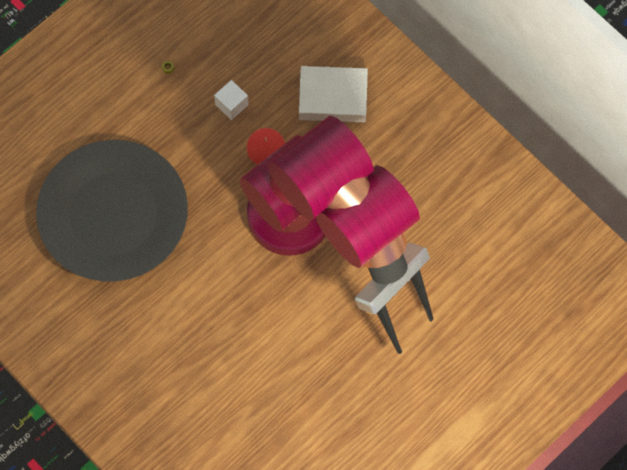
[INFO] camera depth of the plate seen at [111, 211] (meters): 3.40
[INFO] the block seen at [231, 99] distance to camera (meters): 3.43
[INFO] estimated depth of the box seen at [333, 93] (meters): 3.44
[INFO] the spot at pixel [45, 310] depth (from camera) (meters): 3.34
[INFO] range to the spot at pixel [40, 211] (meters): 3.38
[INFO] Euclidean distance the plate seen at [111, 211] to the block seen at [231, 99] (meters): 0.28
